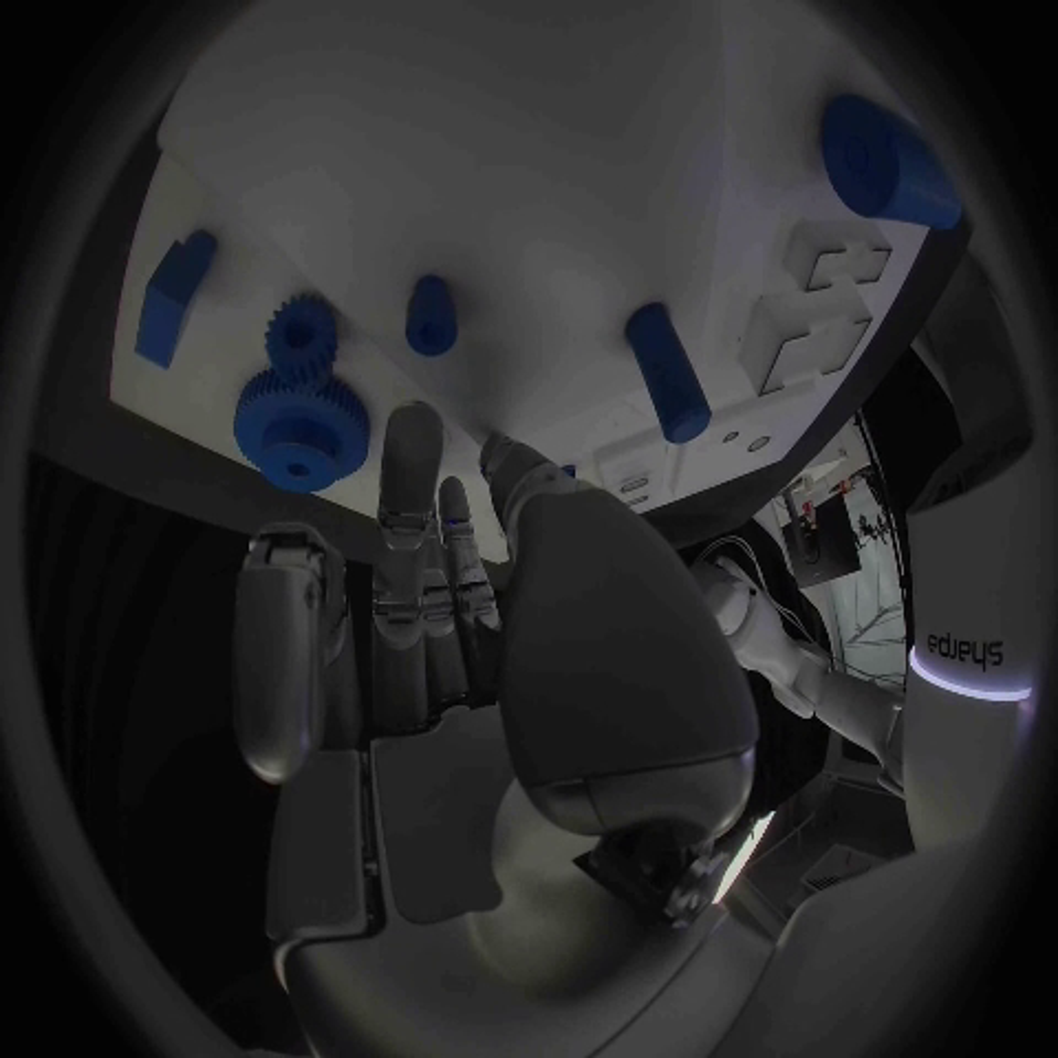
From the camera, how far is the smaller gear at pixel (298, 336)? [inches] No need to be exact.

3 inches

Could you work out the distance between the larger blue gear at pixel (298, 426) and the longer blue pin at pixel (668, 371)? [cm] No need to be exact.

13 centimetres

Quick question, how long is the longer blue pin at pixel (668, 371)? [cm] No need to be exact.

4 centimetres

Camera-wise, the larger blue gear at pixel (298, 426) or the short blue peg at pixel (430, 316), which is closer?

The short blue peg

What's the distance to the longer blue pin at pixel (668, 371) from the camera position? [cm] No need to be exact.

8 centimetres

